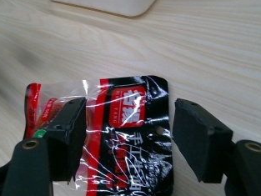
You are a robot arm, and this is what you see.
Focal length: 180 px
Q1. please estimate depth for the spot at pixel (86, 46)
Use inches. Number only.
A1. 9.5

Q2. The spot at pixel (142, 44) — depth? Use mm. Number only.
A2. 219

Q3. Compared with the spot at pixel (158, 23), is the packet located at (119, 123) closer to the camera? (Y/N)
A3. Y

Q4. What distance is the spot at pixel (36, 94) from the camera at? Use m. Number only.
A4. 0.185

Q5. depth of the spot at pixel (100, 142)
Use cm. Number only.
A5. 15.6

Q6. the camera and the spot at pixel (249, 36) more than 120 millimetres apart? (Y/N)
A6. Y

